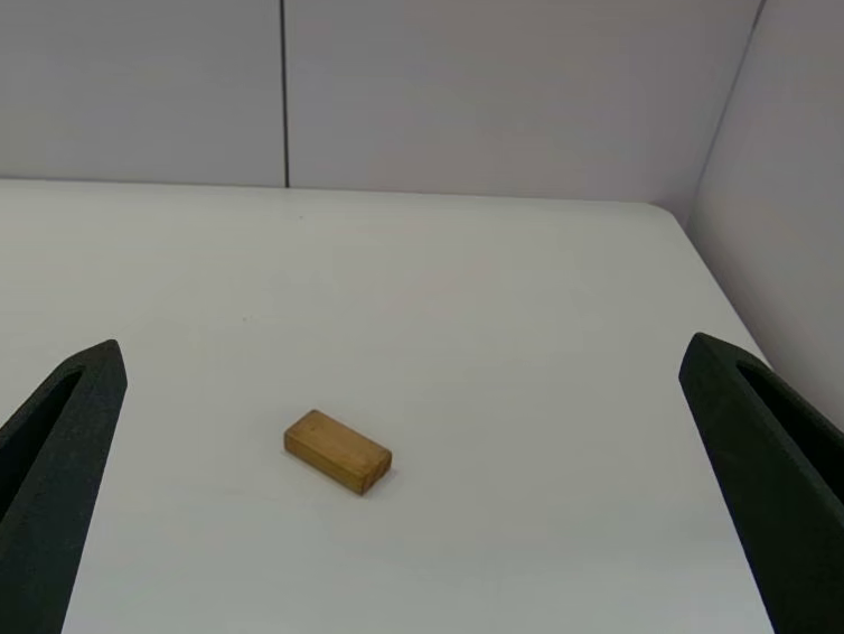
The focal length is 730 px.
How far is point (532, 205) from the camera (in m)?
0.708
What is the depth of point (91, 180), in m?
0.714
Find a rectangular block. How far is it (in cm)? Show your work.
Location: (325, 444)
Opposite edges: (291, 426), (381, 476)
Apparent span = √((381 - 291)² + (476 - 426)²) = 103 px
Actual span ≈ 6.3 cm
Depth = focal length · actual span / apparent span = 730 · 6.3 / 103 = 44.7 cm
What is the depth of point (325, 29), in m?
0.611
